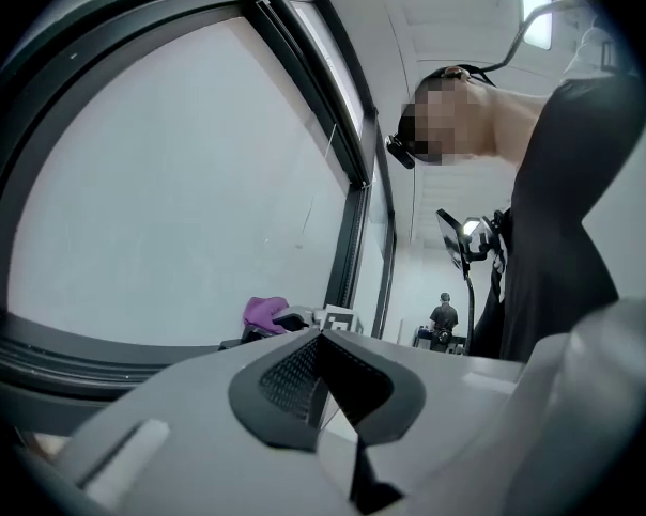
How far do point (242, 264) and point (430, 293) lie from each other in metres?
3.476

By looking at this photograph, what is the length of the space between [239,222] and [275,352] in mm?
298

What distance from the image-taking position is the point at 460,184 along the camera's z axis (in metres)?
1.584

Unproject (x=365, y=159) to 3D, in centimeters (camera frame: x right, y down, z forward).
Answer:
(19.4, -45.0, 65.6)

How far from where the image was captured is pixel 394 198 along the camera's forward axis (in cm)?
209.2

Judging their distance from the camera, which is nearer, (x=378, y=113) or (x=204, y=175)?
(x=204, y=175)

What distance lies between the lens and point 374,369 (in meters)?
0.064

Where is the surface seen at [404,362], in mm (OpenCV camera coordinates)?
(39, 50, 65)

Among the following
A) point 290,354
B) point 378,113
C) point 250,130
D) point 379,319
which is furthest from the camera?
point 379,319

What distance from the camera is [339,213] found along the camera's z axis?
733 millimetres

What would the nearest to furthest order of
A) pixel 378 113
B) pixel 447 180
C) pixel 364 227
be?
pixel 364 227 < pixel 378 113 < pixel 447 180

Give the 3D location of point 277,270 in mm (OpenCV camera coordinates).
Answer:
(-122, 35, 424)

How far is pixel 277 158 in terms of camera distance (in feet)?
1.199

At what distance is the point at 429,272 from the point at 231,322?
350.0 centimetres

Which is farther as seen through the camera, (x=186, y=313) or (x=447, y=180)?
(x=447, y=180)

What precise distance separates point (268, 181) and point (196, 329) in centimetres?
35.6

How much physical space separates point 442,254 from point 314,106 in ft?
11.696

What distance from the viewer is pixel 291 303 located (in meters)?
0.494

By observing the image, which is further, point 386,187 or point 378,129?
point 386,187

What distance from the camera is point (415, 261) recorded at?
2.993 metres

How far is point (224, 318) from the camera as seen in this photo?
291 mm

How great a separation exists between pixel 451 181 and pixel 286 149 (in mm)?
2210

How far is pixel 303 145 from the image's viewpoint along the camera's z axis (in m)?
0.442
